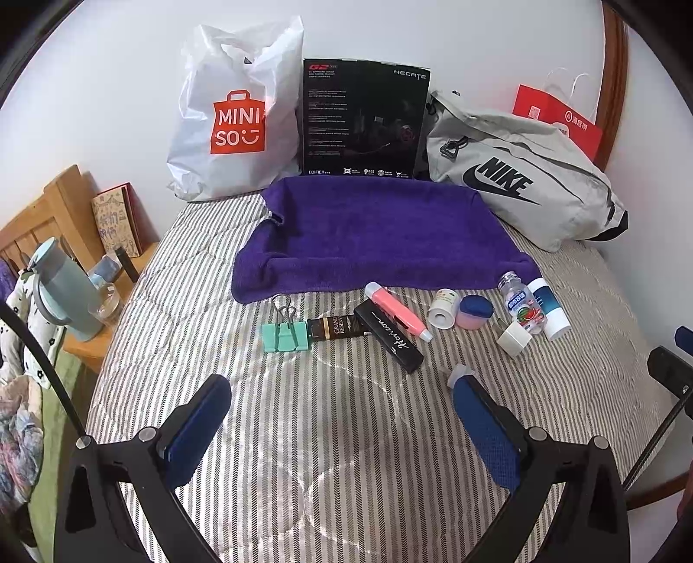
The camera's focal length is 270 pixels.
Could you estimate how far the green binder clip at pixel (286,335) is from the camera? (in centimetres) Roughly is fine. 24
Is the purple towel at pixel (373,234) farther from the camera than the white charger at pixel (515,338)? Yes.
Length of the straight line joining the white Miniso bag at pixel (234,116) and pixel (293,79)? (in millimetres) 109
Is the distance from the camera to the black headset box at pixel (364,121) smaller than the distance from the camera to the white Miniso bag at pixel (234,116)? No.
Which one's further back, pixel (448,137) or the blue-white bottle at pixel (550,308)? pixel (448,137)
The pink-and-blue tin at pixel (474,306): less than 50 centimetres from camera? Yes.
